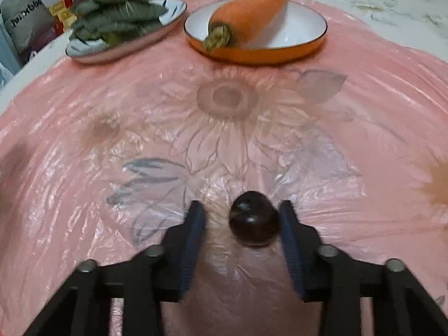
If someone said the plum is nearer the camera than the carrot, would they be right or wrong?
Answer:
Right
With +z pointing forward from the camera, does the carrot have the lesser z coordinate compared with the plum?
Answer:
No
